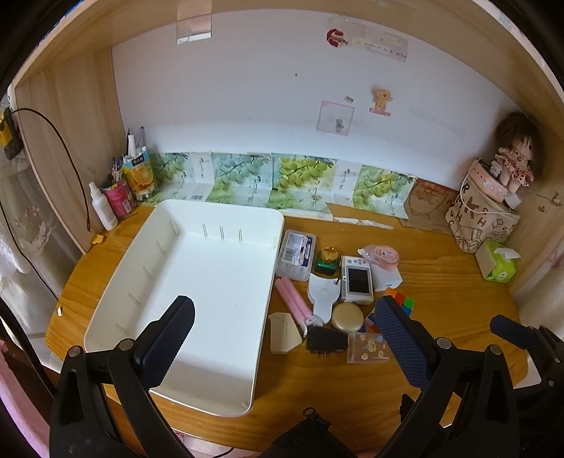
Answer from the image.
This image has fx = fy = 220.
### i need the depth for point (381, 372)
Use a full sentence.
Seen from the camera, point (381, 372) lies at a depth of 26.0 cm.

### Measure point (381, 372) to point (183, 123), straight line. Use a full sentence.
The Euclidean distance from point (381, 372) to point (183, 123) measures 64.2 cm.

### is point (273, 392) further away than 45 cm from cam
No.

### How far away does point (183, 123) sit from the point where this was shot? Use a full sentence.
The image puts point (183, 123) at a depth of 42.9 cm.

